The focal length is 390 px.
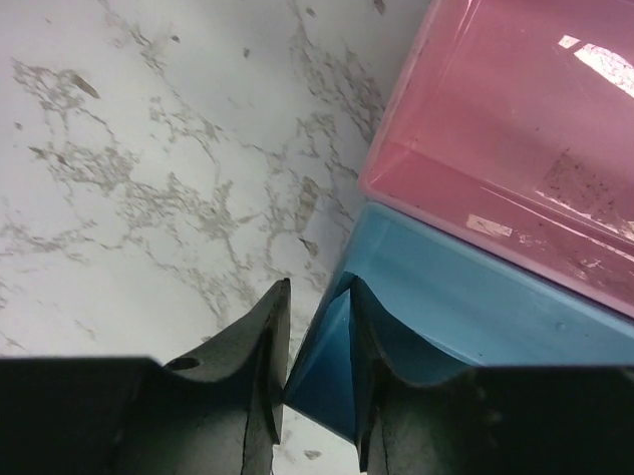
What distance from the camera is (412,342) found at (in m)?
0.086

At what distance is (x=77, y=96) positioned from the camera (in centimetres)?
21.2

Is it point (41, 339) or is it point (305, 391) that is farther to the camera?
point (41, 339)

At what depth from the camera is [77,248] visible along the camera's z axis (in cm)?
24.7

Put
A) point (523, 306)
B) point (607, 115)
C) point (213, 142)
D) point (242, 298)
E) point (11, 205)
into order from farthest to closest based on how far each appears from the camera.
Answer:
point (11, 205)
point (242, 298)
point (213, 142)
point (523, 306)
point (607, 115)

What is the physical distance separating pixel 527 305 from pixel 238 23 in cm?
17.2

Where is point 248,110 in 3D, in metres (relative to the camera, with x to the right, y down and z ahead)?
(-0.031, -0.058, 0.179)

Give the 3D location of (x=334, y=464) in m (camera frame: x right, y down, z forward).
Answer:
(0.010, 0.131, 0.224)

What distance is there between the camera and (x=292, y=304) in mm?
201

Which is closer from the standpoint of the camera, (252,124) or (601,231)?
(601,231)

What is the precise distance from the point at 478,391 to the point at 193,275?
20.4 cm

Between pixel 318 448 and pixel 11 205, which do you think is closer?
pixel 318 448

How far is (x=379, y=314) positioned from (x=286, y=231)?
0.094 meters

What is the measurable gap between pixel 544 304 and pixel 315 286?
0.329 feet

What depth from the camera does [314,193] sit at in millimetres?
179

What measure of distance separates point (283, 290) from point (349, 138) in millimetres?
74

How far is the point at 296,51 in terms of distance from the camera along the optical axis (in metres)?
0.164

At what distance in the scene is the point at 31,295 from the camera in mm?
278

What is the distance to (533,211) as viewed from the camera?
149mm

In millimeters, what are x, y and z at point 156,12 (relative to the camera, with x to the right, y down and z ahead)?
(-74, -104, 181)

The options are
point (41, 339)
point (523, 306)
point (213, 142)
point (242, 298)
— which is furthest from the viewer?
point (41, 339)

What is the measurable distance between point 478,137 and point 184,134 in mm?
136

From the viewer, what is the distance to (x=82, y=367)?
34mm
